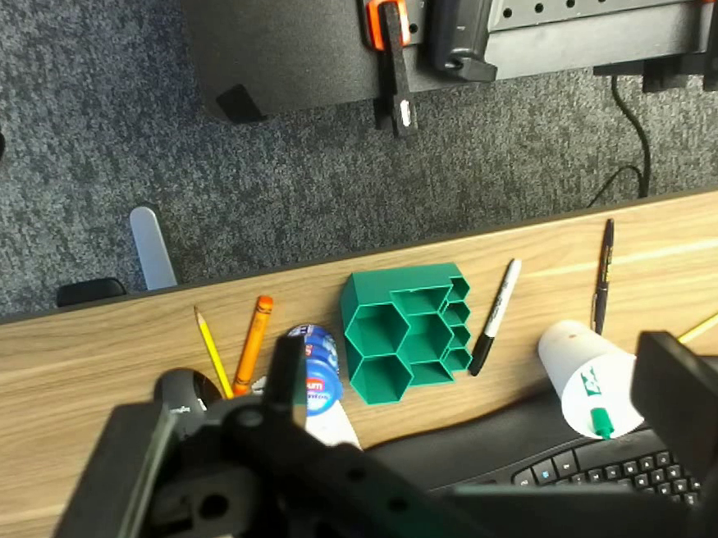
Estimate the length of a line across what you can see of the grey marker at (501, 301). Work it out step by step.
True size ≈ 13.6 cm
Endpoints: (471, 373), (519, 259)
Apparent size = √((519 − 471)² + (373 − 259)²) = 124 px
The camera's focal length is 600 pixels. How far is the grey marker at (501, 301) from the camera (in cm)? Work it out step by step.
Depth = focal length × true size ÷ apparent size = 600 × 13.6 ÷ 124 = 65.8 cm
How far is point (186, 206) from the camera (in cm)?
132.3
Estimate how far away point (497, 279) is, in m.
0.63
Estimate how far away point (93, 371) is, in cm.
63.2
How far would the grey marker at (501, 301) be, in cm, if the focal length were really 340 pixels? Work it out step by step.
Depth = focal length × true size ÷ apparent size = 340 × 13.6 ÷ 124 = 37.3 cm
